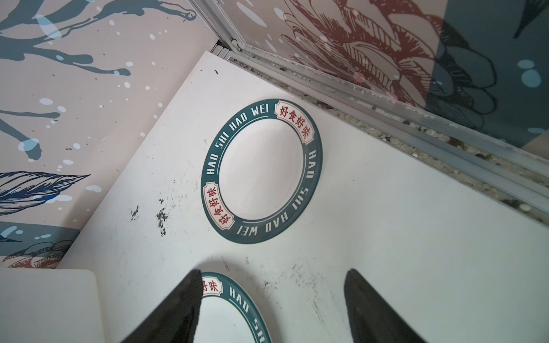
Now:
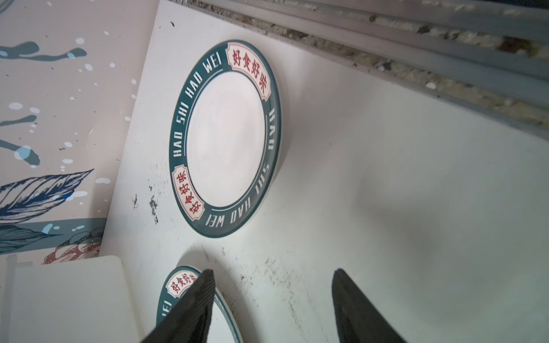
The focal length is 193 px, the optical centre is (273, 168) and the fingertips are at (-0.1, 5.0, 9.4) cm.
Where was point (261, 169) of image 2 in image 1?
[299, 192]
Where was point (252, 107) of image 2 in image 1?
[291, 147]
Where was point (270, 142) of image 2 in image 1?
[308, 173]
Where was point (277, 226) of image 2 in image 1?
[308, 237]
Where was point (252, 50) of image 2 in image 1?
[300, 110]
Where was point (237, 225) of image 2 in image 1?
[273, 234]
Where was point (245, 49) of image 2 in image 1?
[293, 108]
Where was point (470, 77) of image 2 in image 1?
[436, 154]
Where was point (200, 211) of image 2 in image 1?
[229, 222]
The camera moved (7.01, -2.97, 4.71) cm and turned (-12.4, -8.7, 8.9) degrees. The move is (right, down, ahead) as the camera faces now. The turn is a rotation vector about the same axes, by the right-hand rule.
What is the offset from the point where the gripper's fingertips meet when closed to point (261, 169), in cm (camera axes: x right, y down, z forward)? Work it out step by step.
In image 1: (299, 192)
Lens distortion: small
Without the rotation = (299, 192) rotated by (12.4, 8.7, -8.9) degrees = (330, 143)
Shift in x = 330 - 261 = 69 px
Pixels from centre = 330 - 273 = 57 px
Depth = (focal length * move right - pixels from centre * move ahead) / shift = (193 * 7.01 - 57 * 4.71) / 69 = (1352.93 - 268.47) / 69 = 1084.46 / 69 = 15.7 cm
Right of the camera = (x - centre x) * depth / focal length = (261 - 273) * 15.7 / 193 = -1.0 cm
Down from the camera = (y - centre y) * depth / focal length = (169 - 168) * 15.7 / 193 = 0.1 cm
Offset = (right, down, depth) - fingertips = (-1.0, 0.1, 15.7) - (-0.1, 5.0, 9.4) = (-0.9, -4.9, 6.3) cm
Between the fingers? no
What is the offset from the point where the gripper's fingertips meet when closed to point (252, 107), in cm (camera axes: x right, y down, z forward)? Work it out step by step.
In image 1: (291, 147)
Lens distortion: small
Without the rotation = (291, 147) rotated by (12.4, 8.7, -8.9) degrees = (316, 97)
Shift in x = 316 - 252 = 64 px
Pixels from centre = 316 - 273 = 43 px
Depth = (focal length * move right - pixels from centre * move ahead) / shift = (193 * 7.01 - 43 * 4.71) / 64 = (1352.93 - 202.53) / 64 = 1150.4 / 64 = 18.0 cm
Right of the camera ≈ -1.9 cm
Down from the camera ≈ -5.3 cm
Offset = (right, down, depth) - fingertips = (-1.9, -5.3, 18.0) - (-0.1, 5.0, 9.4) = (-1.8, -10.3, 8.6) cm
Between the fingers? no
